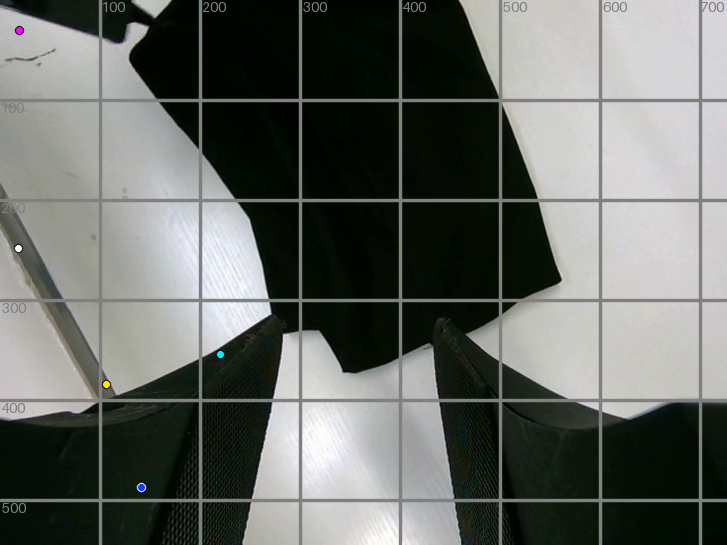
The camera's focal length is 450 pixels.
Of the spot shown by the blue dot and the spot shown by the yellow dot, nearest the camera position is the spot shown by the blue dot.
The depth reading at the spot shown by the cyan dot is 11 centimeters.
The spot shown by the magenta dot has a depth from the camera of 33 centimeters.
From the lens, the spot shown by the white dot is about 33 centimeters away.
